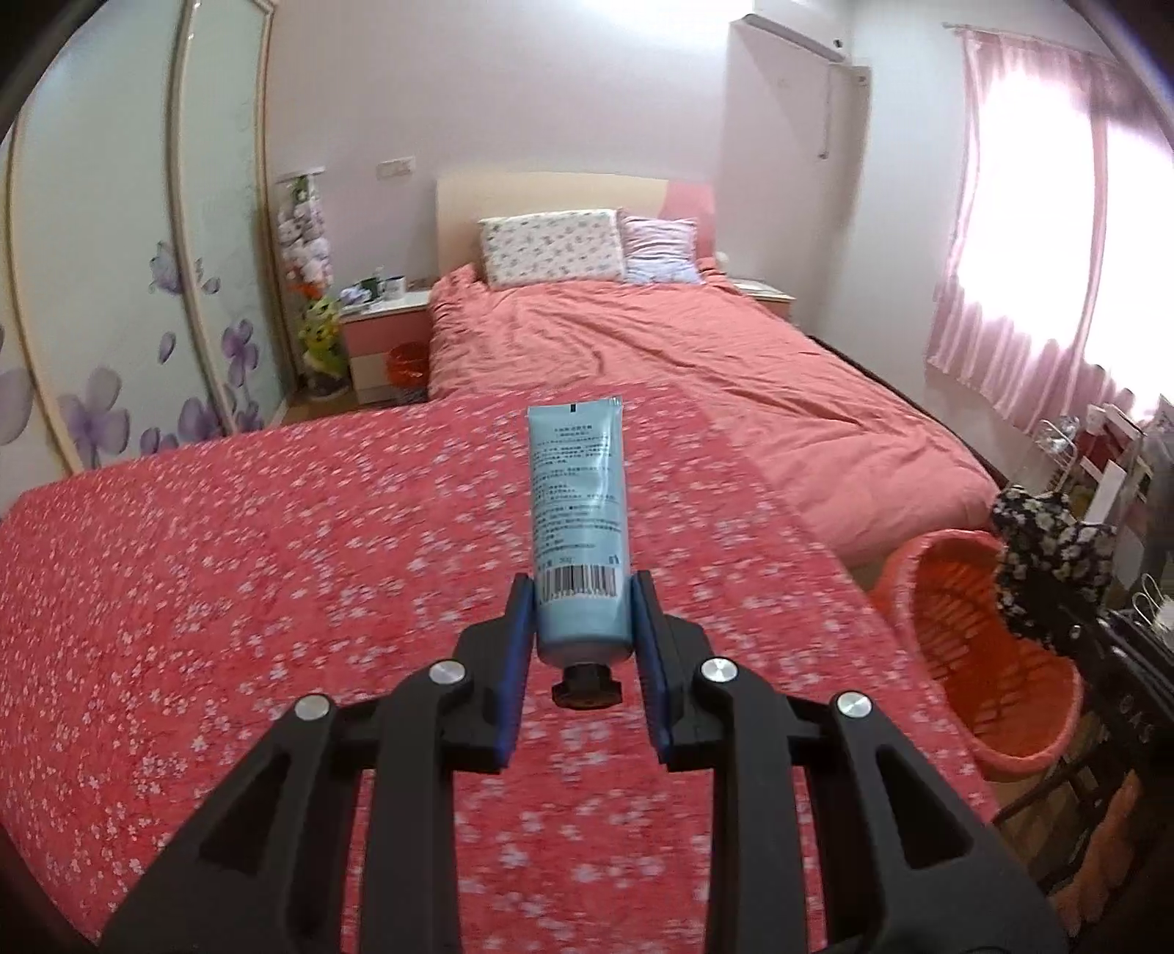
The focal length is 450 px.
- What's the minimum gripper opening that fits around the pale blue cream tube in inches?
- 0.9 in
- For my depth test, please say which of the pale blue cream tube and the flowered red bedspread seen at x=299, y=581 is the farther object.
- the flowered red bedspread
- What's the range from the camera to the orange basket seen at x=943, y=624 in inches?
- 15.5 in
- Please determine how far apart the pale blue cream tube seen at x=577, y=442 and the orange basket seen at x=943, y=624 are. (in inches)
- 21.0 in
